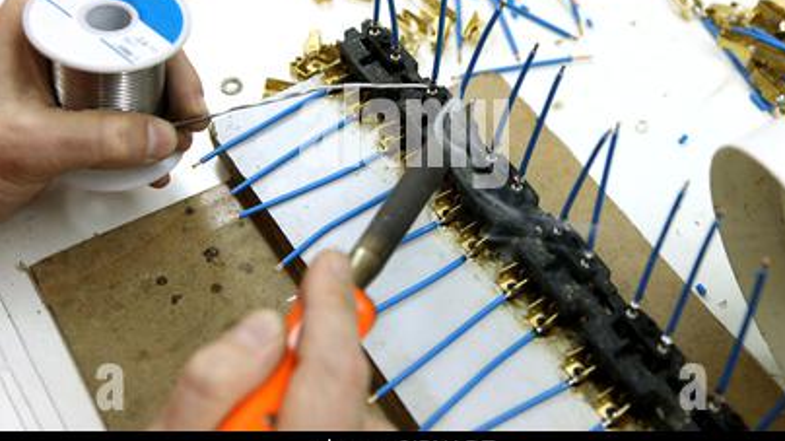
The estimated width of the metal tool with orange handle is 0.030 m.
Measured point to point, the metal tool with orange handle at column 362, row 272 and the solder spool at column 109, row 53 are 0.129 m apart.
